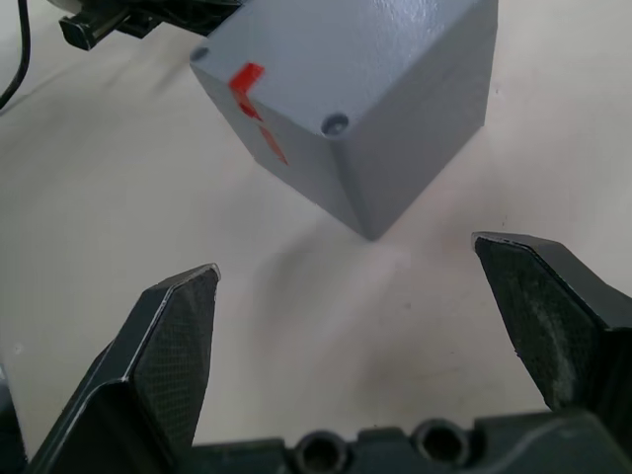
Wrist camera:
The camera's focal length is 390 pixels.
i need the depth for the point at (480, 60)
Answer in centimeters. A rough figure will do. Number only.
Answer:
12
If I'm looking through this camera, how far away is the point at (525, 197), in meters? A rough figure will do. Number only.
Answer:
0.13
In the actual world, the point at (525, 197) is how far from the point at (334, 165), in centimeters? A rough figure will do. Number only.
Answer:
7
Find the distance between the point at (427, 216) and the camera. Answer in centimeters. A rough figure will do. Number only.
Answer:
14
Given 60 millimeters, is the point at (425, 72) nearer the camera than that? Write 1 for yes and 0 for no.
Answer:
0
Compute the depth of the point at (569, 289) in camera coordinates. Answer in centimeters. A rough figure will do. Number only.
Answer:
7
